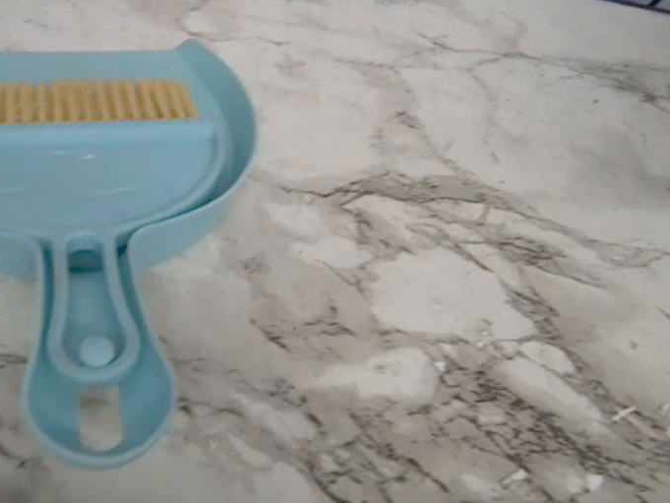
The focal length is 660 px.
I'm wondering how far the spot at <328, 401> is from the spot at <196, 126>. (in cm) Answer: About 11.2 cm apart.
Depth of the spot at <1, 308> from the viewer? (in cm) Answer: The depth is 20.6 cm.
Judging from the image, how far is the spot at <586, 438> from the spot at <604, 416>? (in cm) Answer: Roughly 1.2 cm.
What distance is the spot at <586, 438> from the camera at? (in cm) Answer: About 24.7 cm from the camera.
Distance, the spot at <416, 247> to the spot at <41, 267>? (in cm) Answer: 15.0 cm
